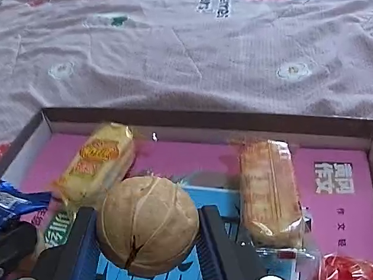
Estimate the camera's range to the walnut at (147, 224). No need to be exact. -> 10 centimetres
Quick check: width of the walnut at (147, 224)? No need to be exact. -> 3 centimetres
